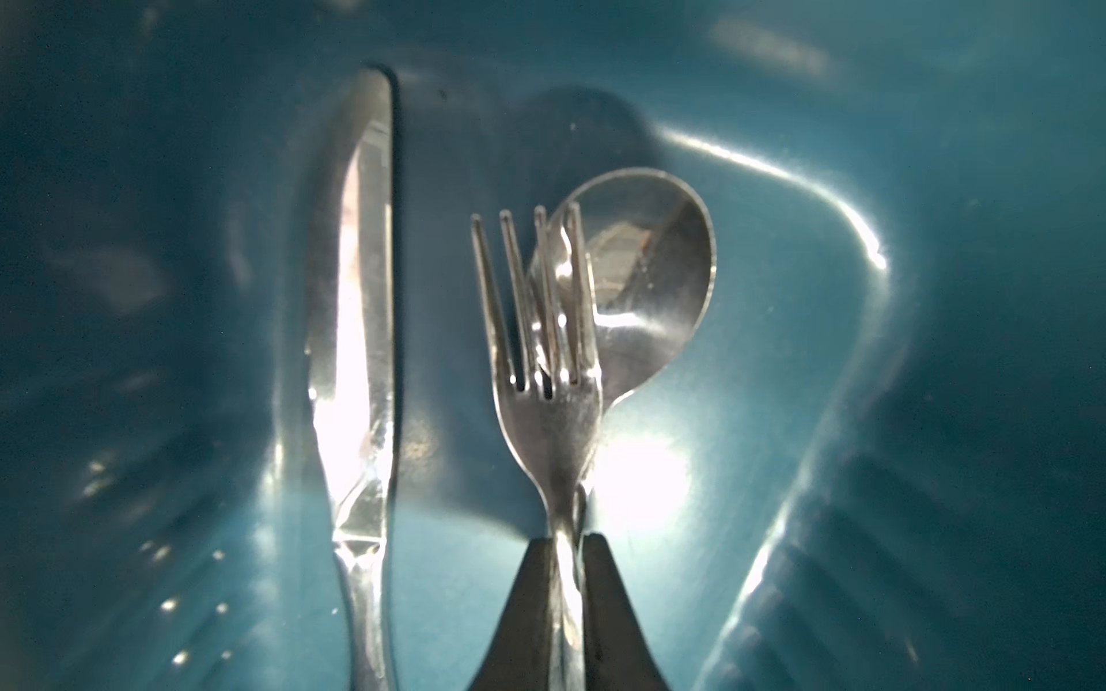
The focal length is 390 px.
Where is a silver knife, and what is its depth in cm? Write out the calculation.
Location: (351, 315)
Opposite edges: (308, 381), (394, 380)
Apparent size = sqrt((394 - 308)^2 + (381 - 380)^2) = 86 px
True size ≈ 1.8 cm
Depth = focal length * true size / apparent size = 390 * 1.8 / 86 = 8.2 cm
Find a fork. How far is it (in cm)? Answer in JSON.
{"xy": [547, 406], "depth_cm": 8.2}
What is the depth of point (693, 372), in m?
0.091
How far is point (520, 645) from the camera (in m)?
0.065
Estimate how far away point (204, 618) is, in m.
0.087
